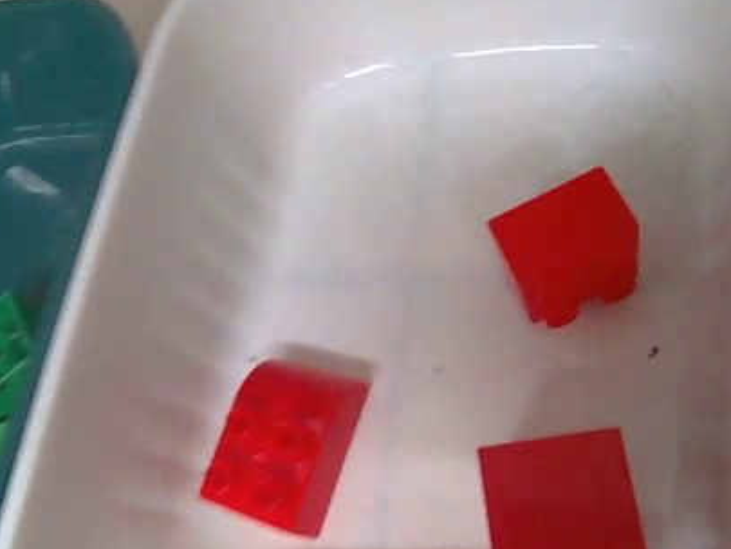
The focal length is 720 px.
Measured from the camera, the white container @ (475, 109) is 9.4 inches away.
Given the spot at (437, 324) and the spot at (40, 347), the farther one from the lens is the spot at (437, 324).
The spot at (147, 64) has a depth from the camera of 8.1 inches.
